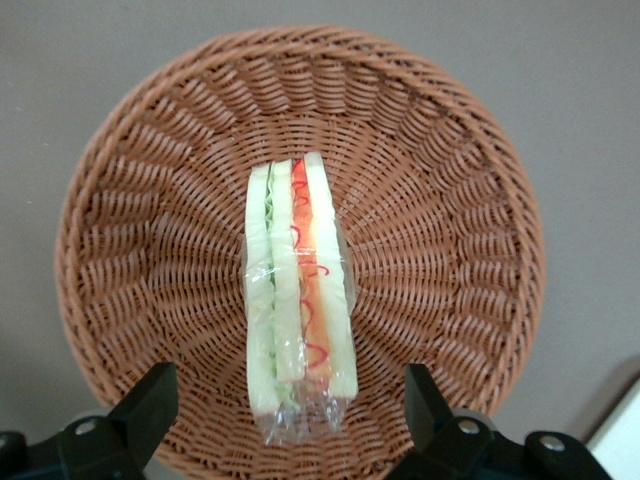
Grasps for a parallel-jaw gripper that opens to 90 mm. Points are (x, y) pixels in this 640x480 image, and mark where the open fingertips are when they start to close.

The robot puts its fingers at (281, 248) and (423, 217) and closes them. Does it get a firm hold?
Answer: No

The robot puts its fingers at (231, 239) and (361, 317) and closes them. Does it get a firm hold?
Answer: No

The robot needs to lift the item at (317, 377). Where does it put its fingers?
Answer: [[224, 293], [371, 263]]

